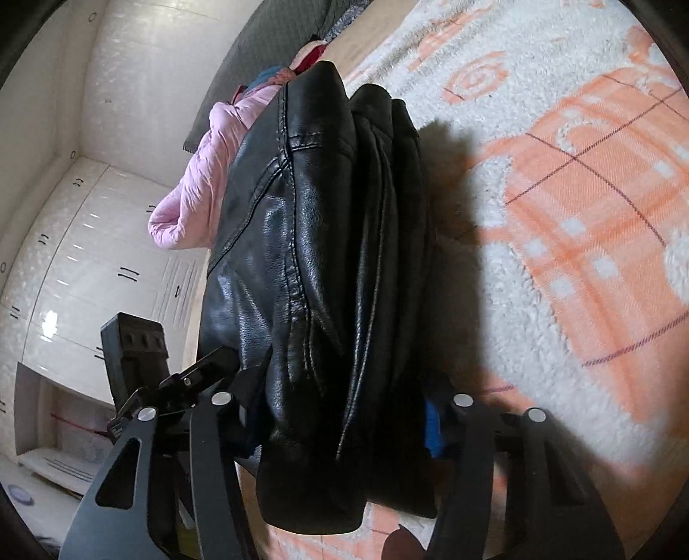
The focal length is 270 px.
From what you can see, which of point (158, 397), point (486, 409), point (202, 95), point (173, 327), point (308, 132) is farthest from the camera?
point (173, 327)

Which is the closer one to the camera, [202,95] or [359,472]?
[359,472]

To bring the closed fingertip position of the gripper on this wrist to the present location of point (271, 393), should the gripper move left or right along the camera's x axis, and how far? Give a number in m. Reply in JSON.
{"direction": "left", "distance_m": 0.025}

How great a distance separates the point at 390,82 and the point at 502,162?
225 mm

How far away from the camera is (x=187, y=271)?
2334 millimetres

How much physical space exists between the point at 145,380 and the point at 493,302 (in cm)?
25.1

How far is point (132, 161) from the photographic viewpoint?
6.616 ft

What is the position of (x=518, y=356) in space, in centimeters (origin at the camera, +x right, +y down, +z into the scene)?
(6.5, 2.8, 7.9)

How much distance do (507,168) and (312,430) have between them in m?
0.145

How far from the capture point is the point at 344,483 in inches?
2.74

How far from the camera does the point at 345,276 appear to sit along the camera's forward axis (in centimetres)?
9.2

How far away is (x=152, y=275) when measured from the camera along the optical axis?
204.9cm

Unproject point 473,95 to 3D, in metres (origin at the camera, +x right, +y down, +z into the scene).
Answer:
(0.094, -0.133, 0.136)

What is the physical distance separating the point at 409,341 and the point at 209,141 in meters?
1.165

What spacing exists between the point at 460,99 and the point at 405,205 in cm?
12.2

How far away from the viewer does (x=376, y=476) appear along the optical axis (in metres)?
0.082

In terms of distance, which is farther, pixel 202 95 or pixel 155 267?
pixel 155 267

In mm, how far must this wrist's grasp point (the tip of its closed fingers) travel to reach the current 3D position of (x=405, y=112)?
162

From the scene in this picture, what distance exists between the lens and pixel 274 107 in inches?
4.99

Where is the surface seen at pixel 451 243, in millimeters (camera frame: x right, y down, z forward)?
(55, -20, 126)

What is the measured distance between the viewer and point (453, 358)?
104mm

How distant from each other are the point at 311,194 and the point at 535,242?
92 millimetres

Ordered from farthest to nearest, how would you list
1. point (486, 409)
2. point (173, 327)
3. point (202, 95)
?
point (173, 327) > point (202, 95) > point (486, 409)

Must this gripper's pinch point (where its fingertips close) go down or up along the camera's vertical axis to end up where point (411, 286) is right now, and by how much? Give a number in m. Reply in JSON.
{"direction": "up", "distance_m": 0.035}

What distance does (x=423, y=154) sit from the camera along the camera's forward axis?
167 millimetres

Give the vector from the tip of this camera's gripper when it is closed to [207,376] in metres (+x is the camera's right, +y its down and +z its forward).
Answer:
(-0.094, 0.028, 0.027)

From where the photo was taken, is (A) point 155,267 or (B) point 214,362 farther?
(A) point 155,267
